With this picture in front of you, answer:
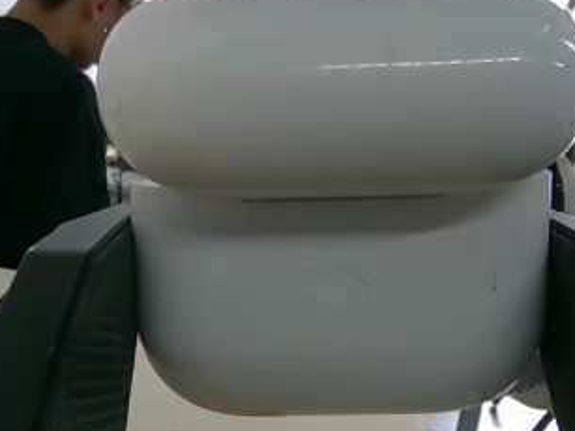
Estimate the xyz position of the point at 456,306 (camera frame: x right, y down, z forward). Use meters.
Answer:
(0.019, 0.011, 0.087)

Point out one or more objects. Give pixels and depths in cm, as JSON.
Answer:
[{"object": "white case", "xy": [343, 90], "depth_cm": 7.4}]

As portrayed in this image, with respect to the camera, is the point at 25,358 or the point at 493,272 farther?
the point at 493,272

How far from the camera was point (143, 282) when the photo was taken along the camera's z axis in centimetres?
9.2

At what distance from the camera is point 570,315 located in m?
0.09

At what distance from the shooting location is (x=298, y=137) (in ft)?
0.25

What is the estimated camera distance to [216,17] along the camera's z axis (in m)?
0.08

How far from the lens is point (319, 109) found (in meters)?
0.07

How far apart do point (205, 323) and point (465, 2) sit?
0.05m

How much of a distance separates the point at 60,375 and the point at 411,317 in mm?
40

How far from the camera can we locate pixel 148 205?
88 mm

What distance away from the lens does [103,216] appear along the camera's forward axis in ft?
0.32

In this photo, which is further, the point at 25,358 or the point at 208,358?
the point at 208,358

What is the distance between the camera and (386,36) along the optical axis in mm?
75

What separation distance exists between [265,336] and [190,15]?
3.7cm

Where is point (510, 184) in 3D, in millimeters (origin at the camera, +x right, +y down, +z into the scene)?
(25, -3, 84)
